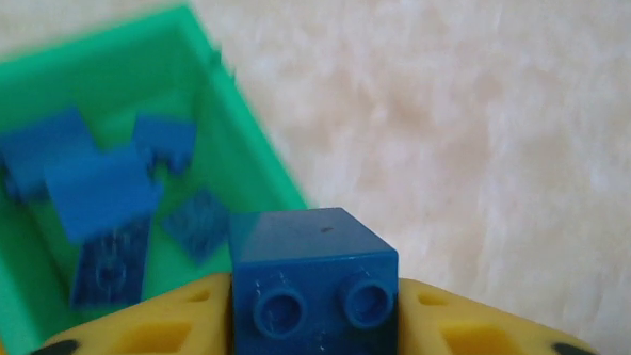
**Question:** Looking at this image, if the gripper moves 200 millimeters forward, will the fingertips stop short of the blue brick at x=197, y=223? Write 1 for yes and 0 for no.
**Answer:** 0

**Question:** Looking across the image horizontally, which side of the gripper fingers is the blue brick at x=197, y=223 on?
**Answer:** Left.

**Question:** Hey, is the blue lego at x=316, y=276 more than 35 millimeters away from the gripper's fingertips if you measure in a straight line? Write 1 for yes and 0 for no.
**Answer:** 0

